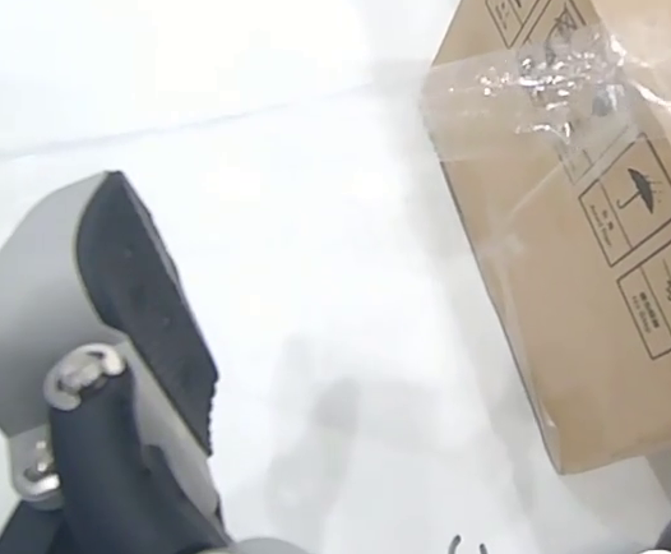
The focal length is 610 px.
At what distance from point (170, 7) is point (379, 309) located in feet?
0.75

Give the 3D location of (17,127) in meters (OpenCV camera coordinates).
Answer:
(-0.162, -0.077, 0.326)

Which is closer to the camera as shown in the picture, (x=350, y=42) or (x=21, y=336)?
(x=21, y=336)

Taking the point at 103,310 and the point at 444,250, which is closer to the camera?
the point at 103,310

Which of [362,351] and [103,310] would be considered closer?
[103,310]

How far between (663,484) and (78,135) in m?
0.35

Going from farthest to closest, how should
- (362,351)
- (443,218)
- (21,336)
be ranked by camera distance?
(443,218), (362,351), (21,336)

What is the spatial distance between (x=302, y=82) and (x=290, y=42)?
33mm

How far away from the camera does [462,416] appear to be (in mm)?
305

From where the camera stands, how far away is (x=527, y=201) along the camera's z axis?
0.28 m

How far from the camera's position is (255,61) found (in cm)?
37.1

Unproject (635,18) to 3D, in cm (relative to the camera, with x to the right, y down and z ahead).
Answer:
(10.9, -9.4, 19.9)

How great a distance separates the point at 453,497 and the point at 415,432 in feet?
0.11

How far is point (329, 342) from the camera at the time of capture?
1.018 ft

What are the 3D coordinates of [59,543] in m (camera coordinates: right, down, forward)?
(-0.035, 0.034, 0.088)

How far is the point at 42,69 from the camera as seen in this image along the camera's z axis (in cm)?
34.1

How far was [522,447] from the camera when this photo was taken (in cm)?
30.3

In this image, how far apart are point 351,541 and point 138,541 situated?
0.729 feet

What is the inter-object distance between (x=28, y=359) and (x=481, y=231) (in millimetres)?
270

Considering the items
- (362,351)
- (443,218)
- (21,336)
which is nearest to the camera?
(21,336)

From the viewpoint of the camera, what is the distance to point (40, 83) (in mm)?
338

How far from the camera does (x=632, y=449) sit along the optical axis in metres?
0.24

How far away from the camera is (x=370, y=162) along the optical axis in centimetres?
35.6
